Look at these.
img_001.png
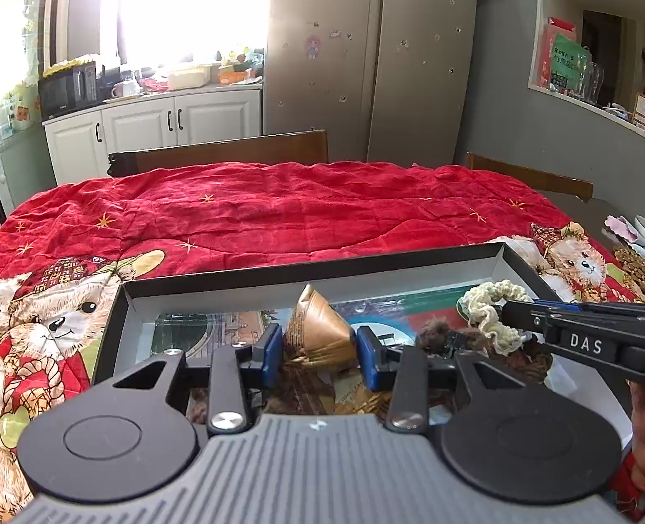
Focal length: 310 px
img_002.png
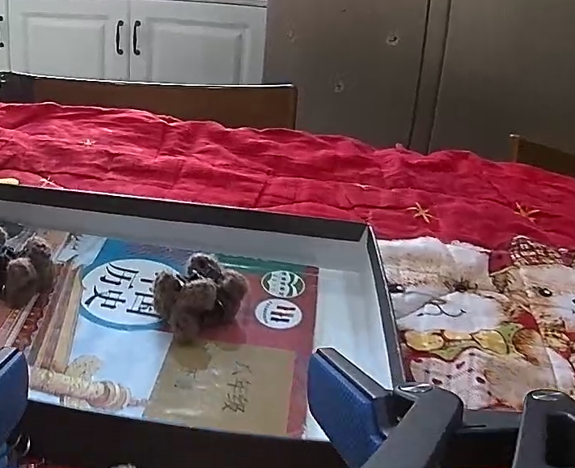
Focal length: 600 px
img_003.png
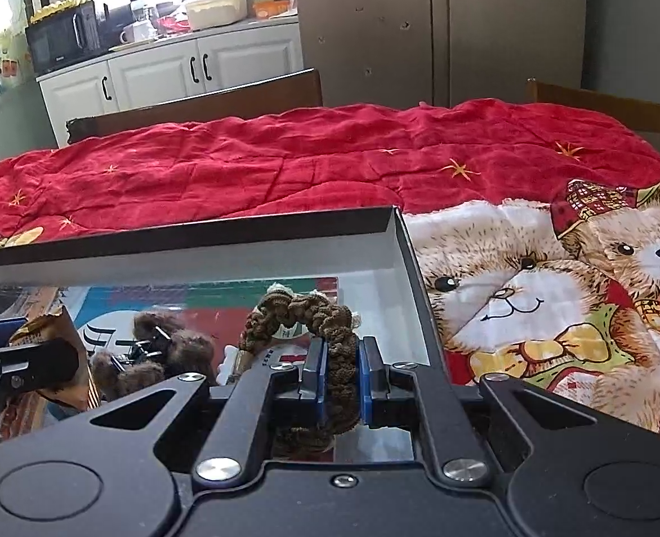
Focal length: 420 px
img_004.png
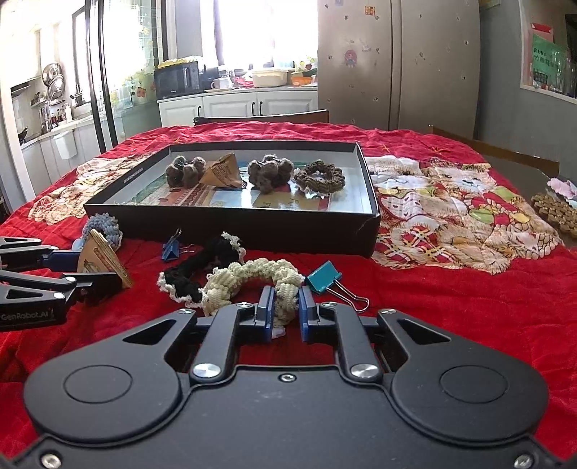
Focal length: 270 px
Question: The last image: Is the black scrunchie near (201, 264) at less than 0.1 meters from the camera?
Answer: No.

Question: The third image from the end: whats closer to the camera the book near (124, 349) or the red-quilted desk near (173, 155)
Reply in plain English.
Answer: The book is nearer the lens.

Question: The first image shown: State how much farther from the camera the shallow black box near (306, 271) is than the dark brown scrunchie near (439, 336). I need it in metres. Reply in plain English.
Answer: Roughly 0.041 meters.

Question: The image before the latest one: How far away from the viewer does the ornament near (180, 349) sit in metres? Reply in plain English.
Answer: I'd say 0.158 meters.

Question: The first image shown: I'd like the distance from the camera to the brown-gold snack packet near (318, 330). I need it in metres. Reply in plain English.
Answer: I'd estimate 0.139 meters.

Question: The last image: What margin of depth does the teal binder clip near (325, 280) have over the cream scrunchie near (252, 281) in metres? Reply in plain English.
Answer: The teal binder clip near (325, 280) is farther by 0.030 meters.

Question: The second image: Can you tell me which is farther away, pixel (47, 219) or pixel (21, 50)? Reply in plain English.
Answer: Pixel (21, 50).

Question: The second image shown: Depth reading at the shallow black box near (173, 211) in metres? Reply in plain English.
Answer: Maybe 0.435 meters.

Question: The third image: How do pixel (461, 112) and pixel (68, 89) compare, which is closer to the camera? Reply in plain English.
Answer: Pixel (461, 112) sits closer.

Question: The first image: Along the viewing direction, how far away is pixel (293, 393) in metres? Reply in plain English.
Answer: 0.137 meters, roughly.

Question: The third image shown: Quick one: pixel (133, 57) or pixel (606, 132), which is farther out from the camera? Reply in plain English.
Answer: Pixel (133, 57), I'd say.

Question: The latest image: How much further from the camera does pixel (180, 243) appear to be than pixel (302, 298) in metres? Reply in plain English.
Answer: Around 0.128 meters, I think.

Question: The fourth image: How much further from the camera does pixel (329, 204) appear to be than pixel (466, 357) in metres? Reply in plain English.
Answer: That's about 0.238 meters.

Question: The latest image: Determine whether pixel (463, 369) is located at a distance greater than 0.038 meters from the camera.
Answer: Yes.

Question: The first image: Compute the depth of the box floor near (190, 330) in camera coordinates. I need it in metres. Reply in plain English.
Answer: Estimated at 0.191 meters.

